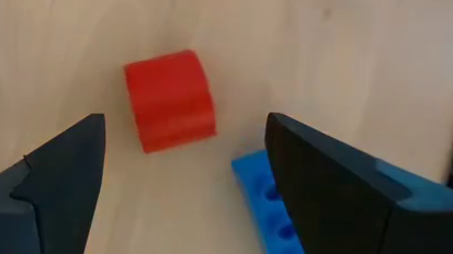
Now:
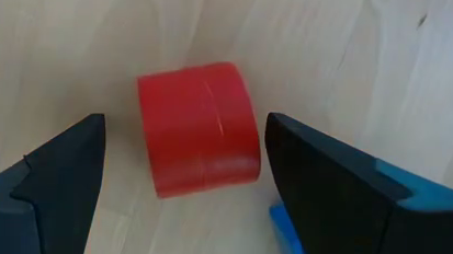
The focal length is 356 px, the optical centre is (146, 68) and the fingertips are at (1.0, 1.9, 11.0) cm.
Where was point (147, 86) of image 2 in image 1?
[132, 72]
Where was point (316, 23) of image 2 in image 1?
[251, 19]
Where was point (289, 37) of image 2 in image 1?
[232, 30]
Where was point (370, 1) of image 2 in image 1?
[287, 2]
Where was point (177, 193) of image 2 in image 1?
[158, 149]
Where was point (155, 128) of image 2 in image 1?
[139, 103]
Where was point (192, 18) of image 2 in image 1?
[161, 19]
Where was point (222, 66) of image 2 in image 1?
[185, 53]
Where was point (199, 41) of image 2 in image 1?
[166, 35]
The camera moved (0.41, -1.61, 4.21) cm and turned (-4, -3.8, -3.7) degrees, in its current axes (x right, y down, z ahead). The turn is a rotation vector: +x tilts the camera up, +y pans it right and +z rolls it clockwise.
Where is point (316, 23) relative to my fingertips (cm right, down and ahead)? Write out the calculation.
In image 1: (251, 19)
Lens distortion: small
Corrected for the turn = (251, 19) rotated by (4, 3.8, 3.7) degrees = (283, 0)
Disparity in x = 283 - 316 = -33 px
Pixels from centre = 283 - 146 = 137 px
Depth = (focal length * move right - pixels from centre * move ahead) / disparity = (356 * 0.41 - 137 * 4.21) / (-33) = (145.96 - 576.77) / (-33) = -430.81 / (-33) = 13.1 cm
Right of the camera = (x - centre x) * depth / focal length = (316 - 146) * 13.1 / 356 = 6.3 cm
Down from the camera = (y - centre y) * depth / focal length = (23 - 68) * 13.1 / 356 = -1.7 cm
Offset = (right, down, depth) - fingertips = (6.3, -1.7, 13.1) - (1.0, 1.9, 11.0) = (5.3, -3.6, 2.1) cm
Between the fingers? no
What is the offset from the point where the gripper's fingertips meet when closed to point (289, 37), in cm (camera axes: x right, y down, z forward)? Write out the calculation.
In image 1: (232, 30)
Lens distortion: small
Corrected for the turn = (232, 30) rotated by (4, 3.8, 3.7) degrees = (262, 10)
Disparity in x = 262 - 289 = -27 px
Pixels from centre = 262 - 146 = 116 px
Depth = (focal length * move right - pixels from centre * move ahead) / disparity = (356 * 0.41 - 116 * 4.21) / (-27) = (145.96 - 488.36) / (-27) = -342.4 / (-27) = 12.7 cm
Right of the camera = (x - centre x) * depth / focal length = (289 - 146) * 12.7 / 356 = 5.1 cm
Down from the camera = (y - centre y) * depth / focal length = (37 - 68) * 12.7 / 356 = -1.1 cm
Offset = (right, down, depth) - fingertips = (5.1, -1.1, 12.7) - (1.0, 1.9, 11.0) = (4.1, -3.0, 1.7) cm
Between the fingers? no
